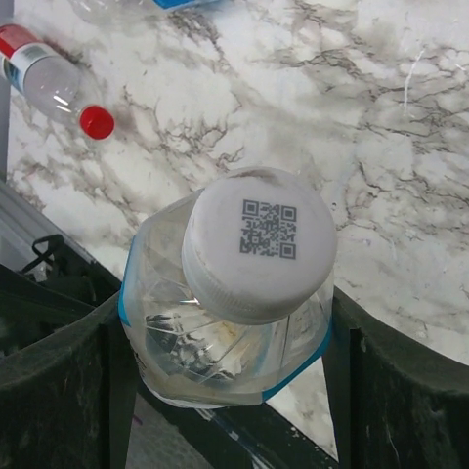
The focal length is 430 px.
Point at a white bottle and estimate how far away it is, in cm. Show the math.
Location: (57, 88)
Endpoints: (29, 101), (64, 57)
Apparent size = sqrt((64 - 29)**2 + (101 - 57)**2) = 56 px
Actual size ~ 6.0 cm
Depth = focal length * actual size / apparent size = 430 * 6.0 / 56 = 46.1 cm
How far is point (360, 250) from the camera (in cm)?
32.3
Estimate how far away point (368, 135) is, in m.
0.302
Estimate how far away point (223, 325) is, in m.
0.108
